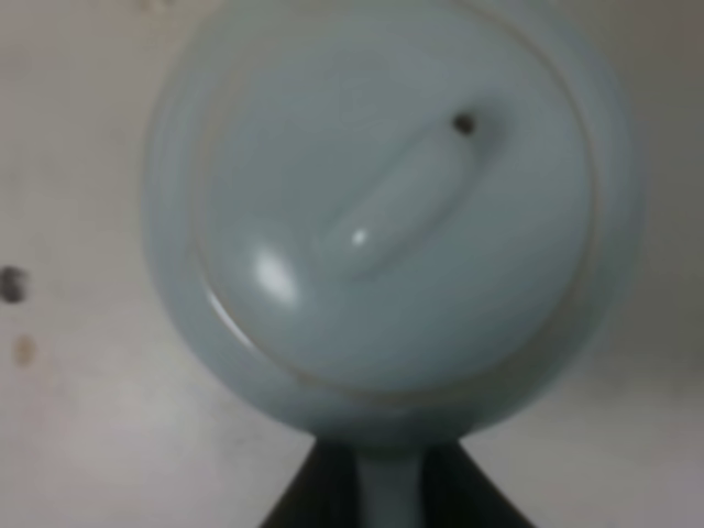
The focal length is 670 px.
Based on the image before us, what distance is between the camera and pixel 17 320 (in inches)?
7.06

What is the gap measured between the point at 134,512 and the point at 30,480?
1.19 inches

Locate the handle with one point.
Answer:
[391, 488]

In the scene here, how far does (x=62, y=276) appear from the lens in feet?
0.58

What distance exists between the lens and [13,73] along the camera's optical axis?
0.565 feet

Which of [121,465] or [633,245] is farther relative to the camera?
[121,465]

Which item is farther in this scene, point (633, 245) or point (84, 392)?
point (84, 392)

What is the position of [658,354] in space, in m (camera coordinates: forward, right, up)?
(0.161, 0.072, -0.021)

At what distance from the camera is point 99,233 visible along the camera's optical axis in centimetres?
17.4

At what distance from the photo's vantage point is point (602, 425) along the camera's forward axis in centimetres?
16.5

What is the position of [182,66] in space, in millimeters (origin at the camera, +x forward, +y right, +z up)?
(160, -41, 47)

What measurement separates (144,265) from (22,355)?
4.2 cm

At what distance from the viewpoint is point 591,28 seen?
0.507 ft

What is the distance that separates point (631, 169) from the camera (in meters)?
0.15

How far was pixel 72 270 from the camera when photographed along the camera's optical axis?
0.18m

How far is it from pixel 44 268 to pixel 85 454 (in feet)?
0.17
